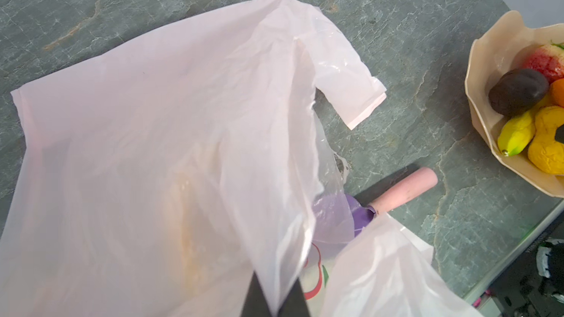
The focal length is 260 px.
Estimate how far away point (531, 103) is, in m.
0.340
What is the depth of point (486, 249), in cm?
33.3
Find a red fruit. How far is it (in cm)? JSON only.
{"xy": [554, 59], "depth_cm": 34.4}
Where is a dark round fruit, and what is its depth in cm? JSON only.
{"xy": [519, 91], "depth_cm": 34.1}
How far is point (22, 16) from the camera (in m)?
0.329
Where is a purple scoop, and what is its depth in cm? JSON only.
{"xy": [364, 214], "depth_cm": 30.3}
